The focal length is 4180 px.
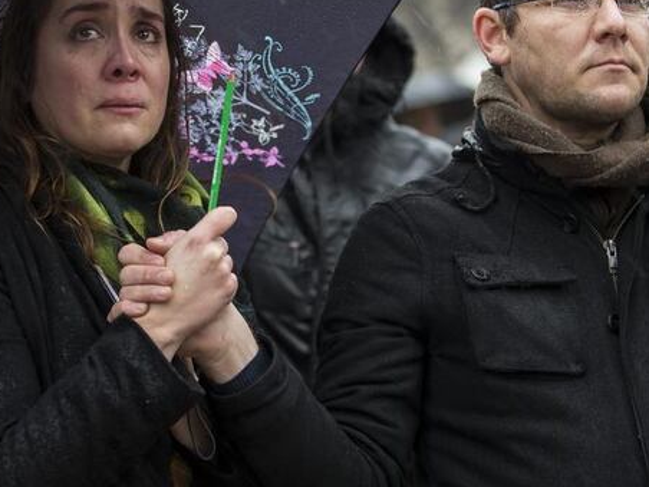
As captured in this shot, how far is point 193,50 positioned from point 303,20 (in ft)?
0.81

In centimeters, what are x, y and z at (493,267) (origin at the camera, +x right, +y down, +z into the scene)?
(31, 4, 769)

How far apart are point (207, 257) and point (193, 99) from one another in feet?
6.12

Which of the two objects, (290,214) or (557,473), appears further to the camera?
(290,214)

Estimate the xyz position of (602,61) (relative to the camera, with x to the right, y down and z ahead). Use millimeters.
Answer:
(521, -342, 7828)

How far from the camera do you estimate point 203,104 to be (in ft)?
28.5

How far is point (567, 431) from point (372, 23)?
1468mm

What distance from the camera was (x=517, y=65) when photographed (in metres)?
8.05

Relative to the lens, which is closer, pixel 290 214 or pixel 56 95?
pixel 56 95

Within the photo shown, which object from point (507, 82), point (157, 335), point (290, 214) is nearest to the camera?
point (157, 335)

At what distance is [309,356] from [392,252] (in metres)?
3.70

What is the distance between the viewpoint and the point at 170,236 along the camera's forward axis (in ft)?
22.7

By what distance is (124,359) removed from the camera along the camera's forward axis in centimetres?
664

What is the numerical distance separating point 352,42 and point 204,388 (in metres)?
1.64

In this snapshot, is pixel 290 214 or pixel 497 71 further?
pixel 290 214

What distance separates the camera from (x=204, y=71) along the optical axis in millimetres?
8629

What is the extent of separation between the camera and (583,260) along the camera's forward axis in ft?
25.3

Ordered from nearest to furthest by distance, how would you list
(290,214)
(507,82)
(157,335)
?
(157,335), (507,82), (290,214)

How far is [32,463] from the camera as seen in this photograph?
21.4 ft

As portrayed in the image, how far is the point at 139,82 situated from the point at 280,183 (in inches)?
50.6

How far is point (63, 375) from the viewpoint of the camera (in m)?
6.84

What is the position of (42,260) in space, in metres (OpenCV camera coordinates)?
(-0.47, 0.03, 7.01)

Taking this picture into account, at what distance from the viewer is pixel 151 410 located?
661cm
